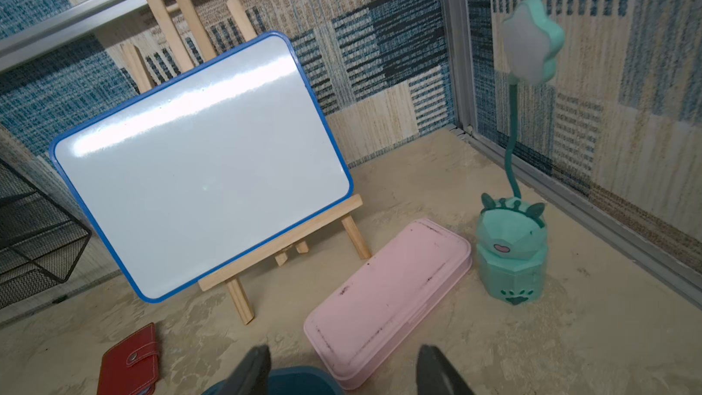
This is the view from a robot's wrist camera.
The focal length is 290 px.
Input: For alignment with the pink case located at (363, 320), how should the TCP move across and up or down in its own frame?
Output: You'd move 2.0 cm right and 15.9 cm down.
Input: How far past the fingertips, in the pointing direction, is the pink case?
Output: 16.0 cm.
